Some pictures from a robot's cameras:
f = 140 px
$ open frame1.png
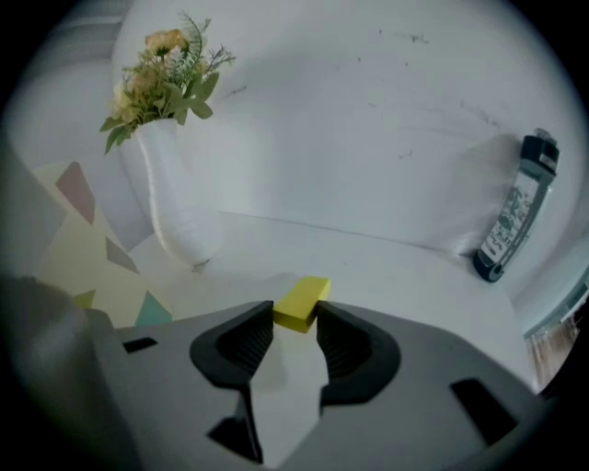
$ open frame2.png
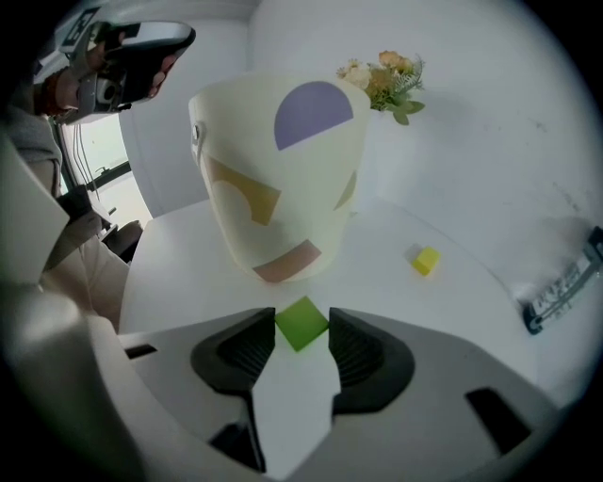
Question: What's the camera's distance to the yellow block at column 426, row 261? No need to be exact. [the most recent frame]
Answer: roughly 7 inches

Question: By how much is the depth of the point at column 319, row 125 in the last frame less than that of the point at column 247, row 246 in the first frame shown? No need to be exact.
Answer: 6 inches

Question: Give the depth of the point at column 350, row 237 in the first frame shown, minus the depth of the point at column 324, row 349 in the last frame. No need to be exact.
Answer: 5 inches

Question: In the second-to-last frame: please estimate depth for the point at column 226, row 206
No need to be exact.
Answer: roughly 13 inches

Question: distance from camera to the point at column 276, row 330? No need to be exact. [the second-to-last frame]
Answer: roughly 5 inches

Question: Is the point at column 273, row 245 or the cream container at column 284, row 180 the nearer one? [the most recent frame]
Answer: the cream container at column 284, row 180

